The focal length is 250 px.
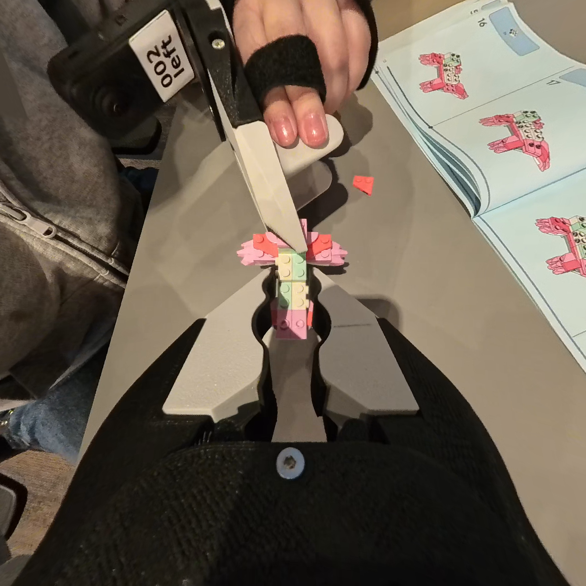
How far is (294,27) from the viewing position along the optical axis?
0.403 ft

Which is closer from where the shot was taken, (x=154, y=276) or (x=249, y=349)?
(x=249, y=349)

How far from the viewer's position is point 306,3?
12.8 cm

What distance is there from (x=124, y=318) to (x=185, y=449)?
19.5 centimetres

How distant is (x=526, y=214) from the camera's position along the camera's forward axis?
18.2cm

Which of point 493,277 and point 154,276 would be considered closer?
point 493,277

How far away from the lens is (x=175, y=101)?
28.1 centimetres

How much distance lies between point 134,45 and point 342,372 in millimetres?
209

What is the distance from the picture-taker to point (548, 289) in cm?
17.0

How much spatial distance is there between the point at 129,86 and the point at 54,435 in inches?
15.06

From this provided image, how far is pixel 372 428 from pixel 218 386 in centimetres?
4.3

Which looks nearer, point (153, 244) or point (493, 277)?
point (493, 277)

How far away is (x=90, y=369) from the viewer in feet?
1.027

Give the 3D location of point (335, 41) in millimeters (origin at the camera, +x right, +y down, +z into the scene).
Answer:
(23, -134, 131)

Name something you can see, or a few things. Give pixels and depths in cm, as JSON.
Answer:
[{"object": "lego model", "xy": [291, 285], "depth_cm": 14.0}]

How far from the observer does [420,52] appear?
225 millimetres

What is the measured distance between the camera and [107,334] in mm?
268

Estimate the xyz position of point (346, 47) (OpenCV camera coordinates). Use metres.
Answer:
(0.030, -0.137, 0.137)
